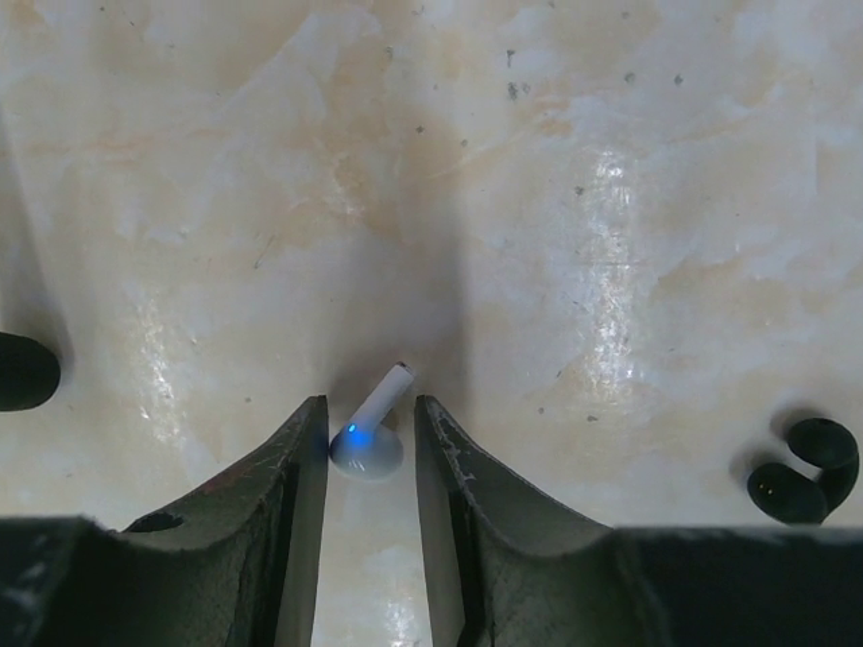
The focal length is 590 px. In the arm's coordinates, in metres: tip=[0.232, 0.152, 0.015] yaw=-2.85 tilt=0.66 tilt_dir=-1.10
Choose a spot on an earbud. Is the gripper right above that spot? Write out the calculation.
Earbud: at (797, 499)
Going straight down, the gripper lands at: (371, 407)
Gap right in the picture ≈ 0.101 m
Gap up in the picture ≈ -0.015 m
Picture right, in the arm's axes = (cos(yaw), sin(yaw)) = (cos(-2.85), sin(-2.85)) = (-0.958, -0.287)
Picture up, in the arm's axes = (-sin(yaw), cos(yaw)) = (0.287, -0.958)
Move = gap right × picture right + gap up × picture up = 0.101 × (-0.958, -0.287) + (-0.015) × (0.287, -0.958) = (-0.101, -0.015) m
New position = tip + move = (0.232, 0.152) + (-0.101, -0.015) = (0.131, 0.137) m
Length of the move = √((-0.101)² + (-0.015)²) = 0.102 m
Lined up (within 0.02 m)? 0.102 ≥ 0.02, so no
